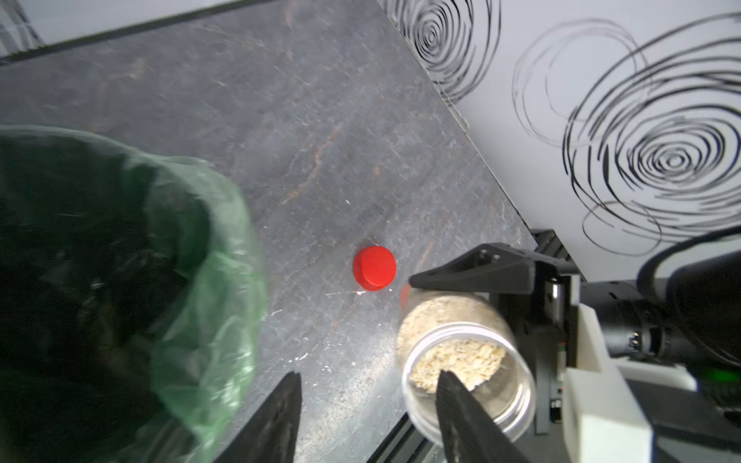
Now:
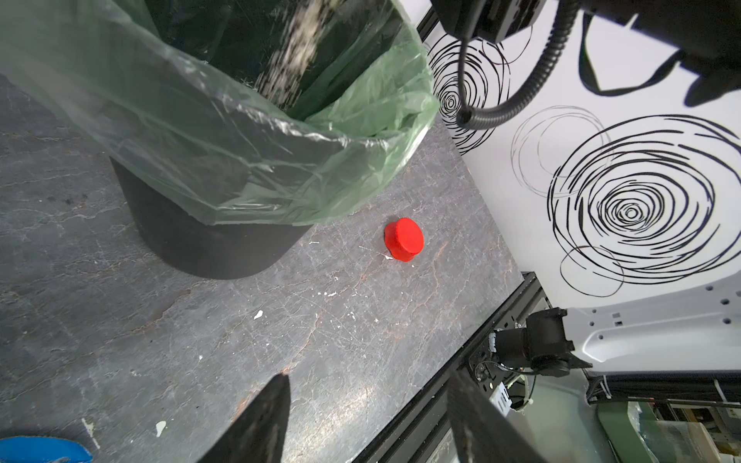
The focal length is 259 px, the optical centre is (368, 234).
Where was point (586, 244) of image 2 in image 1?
[613, 200]
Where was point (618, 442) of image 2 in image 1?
hidden
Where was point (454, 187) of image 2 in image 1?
[441, 163]
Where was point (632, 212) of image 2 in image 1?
[676, 160]
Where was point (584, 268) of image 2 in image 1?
[611, 226]
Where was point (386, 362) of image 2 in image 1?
[367, 399]
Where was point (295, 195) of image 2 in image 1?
out of view
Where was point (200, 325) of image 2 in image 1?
hidden
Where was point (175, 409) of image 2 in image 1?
out of view
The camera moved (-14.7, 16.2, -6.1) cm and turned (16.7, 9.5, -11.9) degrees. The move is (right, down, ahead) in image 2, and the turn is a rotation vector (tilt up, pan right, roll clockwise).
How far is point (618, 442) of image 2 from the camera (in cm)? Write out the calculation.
In image 1: hidden, so can't triangulate
Depth by eye: about 59.9 cm
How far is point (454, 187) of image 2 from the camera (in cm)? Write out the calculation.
In image 1: (441, 163)
Lens distortion: small
With the camera's turn undone = (441, 163) rotated by (-16.7, -9.5, 11.9) degrees = (400, 252)
Shift in y = 252 - 187 = 65 px
Pixels from centre = 252 - 234 = 18 px
Depth = (focal length * move down - pixels from centre * move ahead) / shift = (259 * 16.2 - 18 * (-6.1)) / 65 = (4195.8 - (-109.8)) / 65 = 4305.6 / 65 = 66.2 cm
